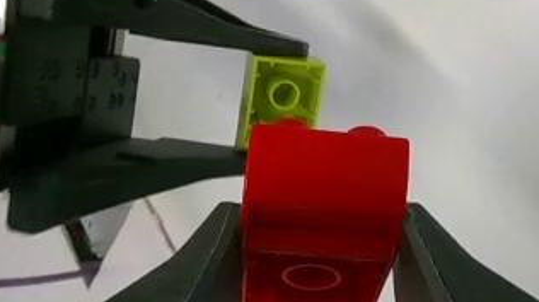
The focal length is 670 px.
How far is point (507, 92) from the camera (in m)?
0.374
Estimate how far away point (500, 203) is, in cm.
37.3
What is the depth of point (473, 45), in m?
0.391
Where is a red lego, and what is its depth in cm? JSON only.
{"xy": [321, 205], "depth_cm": 12.8}
